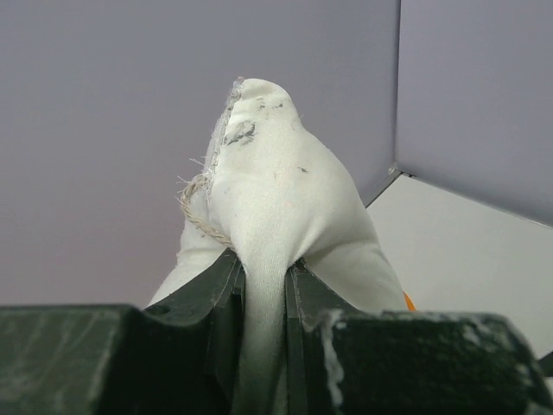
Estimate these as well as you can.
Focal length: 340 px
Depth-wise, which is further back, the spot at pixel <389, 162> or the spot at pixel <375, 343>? The spot at pixel <389, 162>
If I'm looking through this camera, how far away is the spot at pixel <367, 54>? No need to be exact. 76 cm
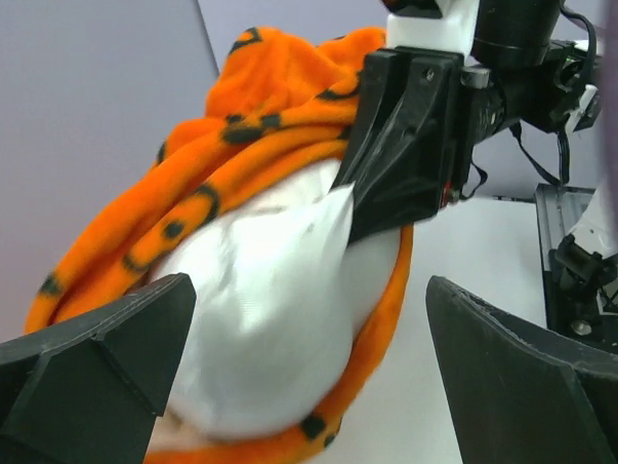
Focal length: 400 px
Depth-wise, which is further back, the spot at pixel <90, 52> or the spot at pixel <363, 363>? The spot at pixel <90, 52>
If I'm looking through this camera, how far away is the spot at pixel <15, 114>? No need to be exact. 54 cm
